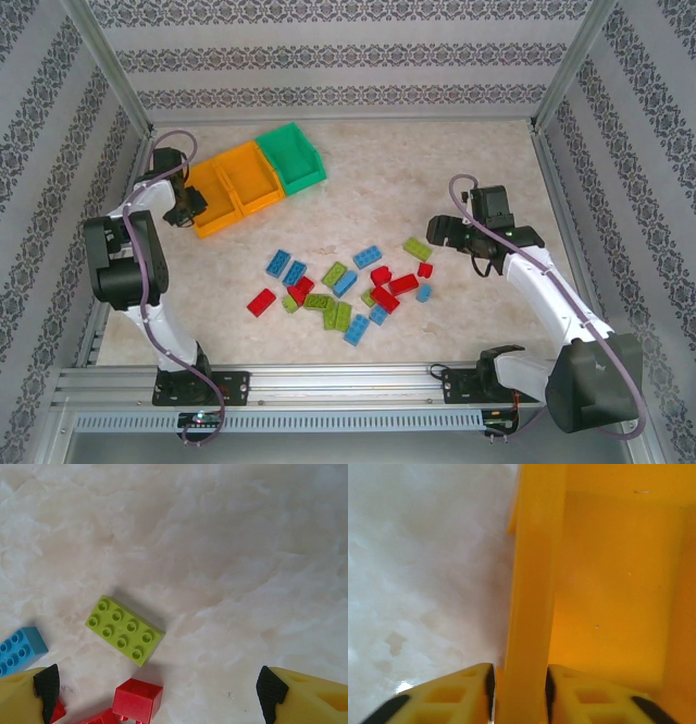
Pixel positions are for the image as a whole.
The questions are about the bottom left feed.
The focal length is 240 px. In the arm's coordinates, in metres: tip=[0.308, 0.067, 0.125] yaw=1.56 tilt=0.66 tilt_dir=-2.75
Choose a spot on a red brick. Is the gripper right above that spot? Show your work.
Red brick: at (139, 702)
Where the gripper would land: (194, 649)
Error right in the picture ~ -0.039 m
Error up in the picture ~ -0.037 m
Picture right, in the arm's axes = (cos(yaw), sin(yaw)) = (cos(1.56), sin(1.56)) = (0.011, 1.000)
Picture up, in the arm's axes = (-sin(yaw), cos(yaw)) = (-1.000, 0.011)
Move = error right * picture right + error up * picture up = -0.039 * (0.011, 1.000) + (-0.037) * (-1.000, 0.011) = (0.037, -0.039) m
Target = tip + move = (0.308, 0.067) + (0.037, -0.039) = (0.345, 0.028) m
Distance to move = sqrt(0.037**2 + (-0.039)**2) = 0.054 m
Lined up (within 0.02 m)? 0.054 >= 0.02, so no
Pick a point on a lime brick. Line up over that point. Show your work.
Lime brick: at (124, 631)
Where the gripper would land: (194, 649)
Error right in the picture ~ -0.056 m
Error up in the picture ~ 0.016 m
Picture right, in the arm's axes = (cos(yaw), sin(yaw)) = (cos(1.56), sin(1.56)) = (0.011, 1.000)
Picture up, in the arm's axes = (-sin(yaw), cos(yaw)) = (-1.000, 0.011)
Move = error right * picture right + error up * picture up = -0.056 * (0.011, 1.000) + 0.016 * (-1.000, 0.011) = (-0.017, -0.056) m
Target = tip + move = (0.308, 0.067) + (-0.017, -0.056) = (0.291, 0.011) m
Distance to move = sqrt((-0.017)**2 + (-0.056)**2) = 0.059 m
Already lined up (within 0.02 m)? 0.059 >= 0.02, so no
